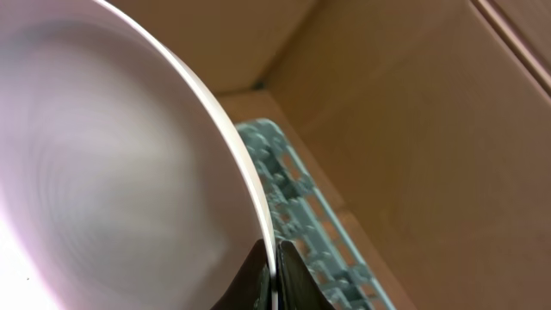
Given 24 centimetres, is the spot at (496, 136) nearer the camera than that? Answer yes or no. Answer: No
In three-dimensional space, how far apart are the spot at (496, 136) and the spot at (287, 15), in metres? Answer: Somewhere around 0.446 metres.
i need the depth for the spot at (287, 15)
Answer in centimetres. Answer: Maybe 57.8 centimetres.
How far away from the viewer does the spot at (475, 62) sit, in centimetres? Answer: 46.4 centimetres.
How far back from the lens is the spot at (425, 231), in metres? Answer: Looks like 0.575 metres.
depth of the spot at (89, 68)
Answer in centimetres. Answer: It's about 11.9 centimetres away.
